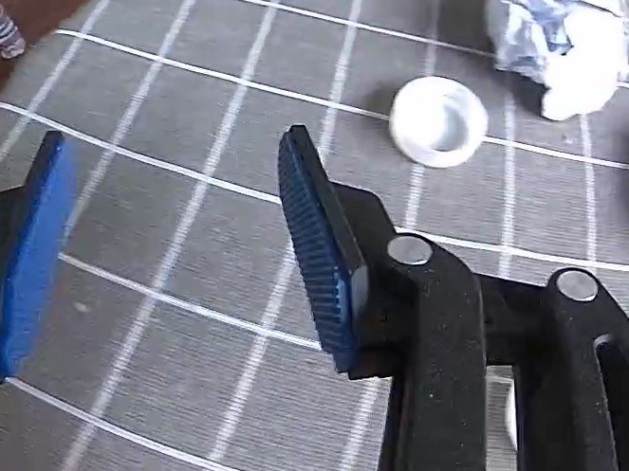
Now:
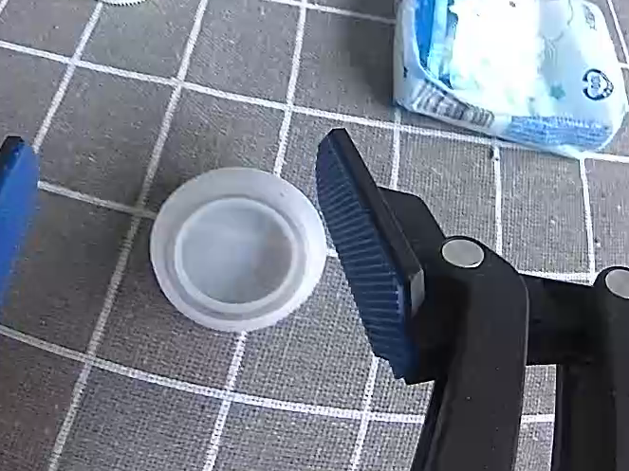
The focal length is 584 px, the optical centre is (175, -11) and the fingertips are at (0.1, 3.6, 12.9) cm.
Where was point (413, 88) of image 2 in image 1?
out of view
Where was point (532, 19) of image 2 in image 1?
out of view
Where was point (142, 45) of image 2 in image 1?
[466, 210]
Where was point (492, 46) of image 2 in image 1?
out of view
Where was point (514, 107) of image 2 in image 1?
out of view
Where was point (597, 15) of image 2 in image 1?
out of view
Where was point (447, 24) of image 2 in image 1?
out of view
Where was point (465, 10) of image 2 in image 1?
out of view
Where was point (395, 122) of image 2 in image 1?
out of view
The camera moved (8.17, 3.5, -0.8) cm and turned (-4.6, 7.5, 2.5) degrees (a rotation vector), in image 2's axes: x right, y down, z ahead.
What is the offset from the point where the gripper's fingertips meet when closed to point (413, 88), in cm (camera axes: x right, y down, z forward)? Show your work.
In image 1: out of view, so can't triangulate
Estimated depth: about 15.2 cm
Right of the camera: about 6.6 cm
Down from the camera: about 2.8 cm
Offset = (right, down, depth) - fingertips = (6.6, 2.8, 15.2) - (0.1, 3.6, 12.9) = (6.5, -0.8, 2.3) cm
Between the fingers? no
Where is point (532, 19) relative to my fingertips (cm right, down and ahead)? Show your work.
In image 1: out of view, so can't triangulate
Estimated depth: about 16.2 cm
Right of the camera: about 11.5 cm
Down from the camera: about 0.9 cm
Offset = (right, down, depth) - fingertips = (11.5, 0.9, 16.2) - (0.1, 3.6, 12.9) = (11.4, -2.7, 3.3) cm
Between the fingers? no
